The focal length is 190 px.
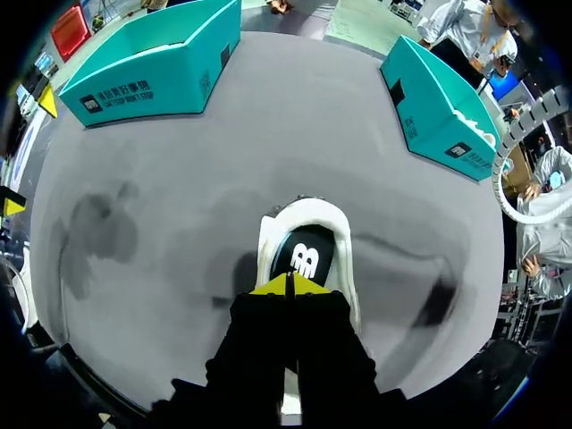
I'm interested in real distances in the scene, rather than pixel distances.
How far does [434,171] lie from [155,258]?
1.794ft

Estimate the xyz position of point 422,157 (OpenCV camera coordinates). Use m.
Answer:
(0.287, -0.104, 0.329)

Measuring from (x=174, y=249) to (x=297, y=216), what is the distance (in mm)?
180

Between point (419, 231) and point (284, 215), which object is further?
point (419, 231)

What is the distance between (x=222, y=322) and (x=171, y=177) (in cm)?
21.6

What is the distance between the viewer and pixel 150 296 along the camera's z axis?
0.628 ft

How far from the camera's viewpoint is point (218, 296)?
21.2 centimetres

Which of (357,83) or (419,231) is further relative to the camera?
(357,83)

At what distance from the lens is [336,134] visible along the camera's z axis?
300mm

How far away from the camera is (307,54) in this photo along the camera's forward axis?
35.6cm

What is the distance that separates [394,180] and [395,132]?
11.8 cm

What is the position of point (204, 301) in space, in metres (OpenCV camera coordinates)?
(-0.112, 0.125, 0.206)

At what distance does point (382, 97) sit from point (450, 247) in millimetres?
370

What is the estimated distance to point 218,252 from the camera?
0.23 metres

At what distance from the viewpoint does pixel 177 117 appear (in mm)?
263

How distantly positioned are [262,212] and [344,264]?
129 millimetres

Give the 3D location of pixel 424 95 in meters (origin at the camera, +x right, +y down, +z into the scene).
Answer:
(0.261, -0.214, 0.250)

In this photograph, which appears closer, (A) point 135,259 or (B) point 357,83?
(A) point 135,259

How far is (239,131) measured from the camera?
273 mm

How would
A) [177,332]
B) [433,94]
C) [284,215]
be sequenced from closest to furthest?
[284,215]
[177,332]
[433,94]

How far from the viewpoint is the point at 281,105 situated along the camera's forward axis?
29.8cm

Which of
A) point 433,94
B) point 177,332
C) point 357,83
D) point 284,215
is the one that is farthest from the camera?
point 357,83

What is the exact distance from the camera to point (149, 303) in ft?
0.62
